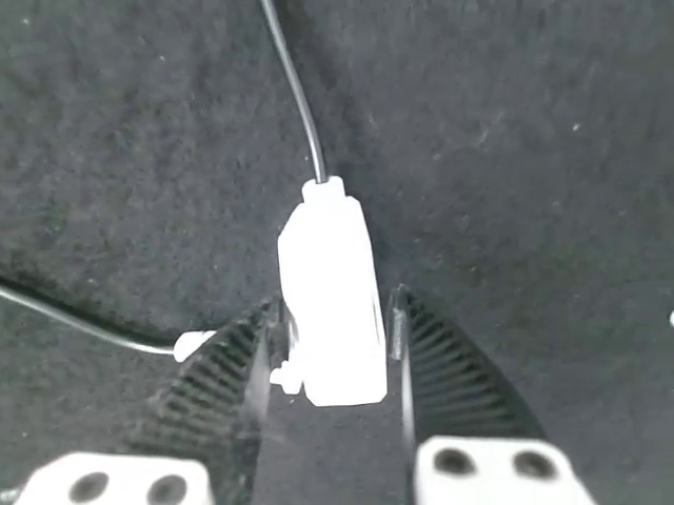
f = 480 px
camera depth of the spot at pixel (365, 316): 12 cm
the spot at pixel (610, 226) depth: 14 cm
dist the spot at pixel (610, 226) to the spot at pixel (37, 106): 16 cm
the spot at pixel (562, 263) distance from viewpoint: 14 cm
the spot at pixel (103, 341) ↔ the spot at pixel (549, 213) distance: 14 cm
the spot at pixel (133, 218) depth (from camera): 13 cm
straight-line distance the spot at pixel (562, 263) to the spot at pixel (365, 316): 6 cm
nearer to lens (the spot at pixel (103, 341) / the spot at pixel (37, 106)): the spot at pixel (37, 106)
